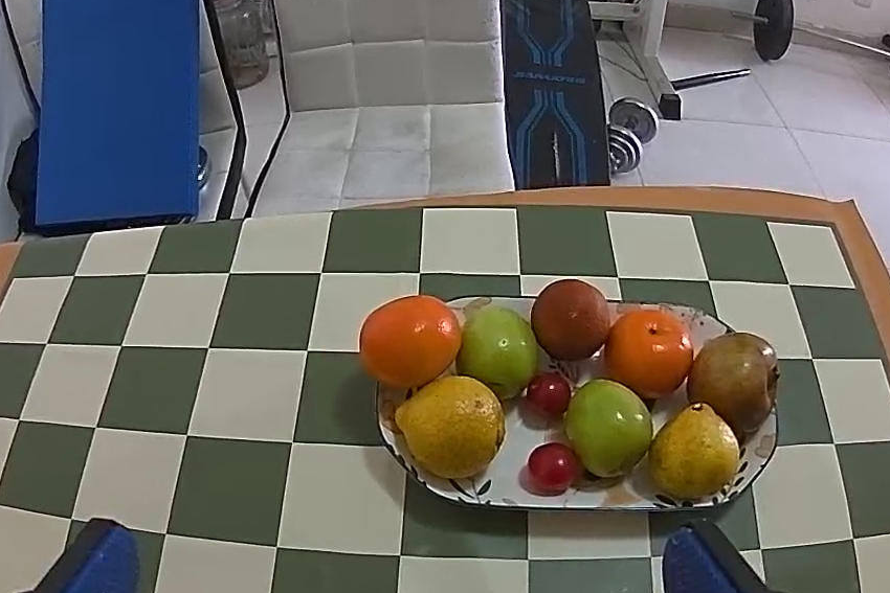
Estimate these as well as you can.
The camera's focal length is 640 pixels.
**Question:** Considering the gripper fingers open to 10 centimetres, is the orange @ (413, 336) too wide to fit between them?
**Answer:** no

**Question:** Is the yellow fruit @ (453, 420) less than 4.8 centimetres wide?
**Answer:** no

**Question:** with the orange @ (413, 336) as reference, is the tray @ (499, 486) up or down in the image
**Answer:** down

**Question:** Which direction, right or left, would a robot push the orange @ (413, 336) to get it to the small red tomato @ (552, 468)?
**Answer:** right

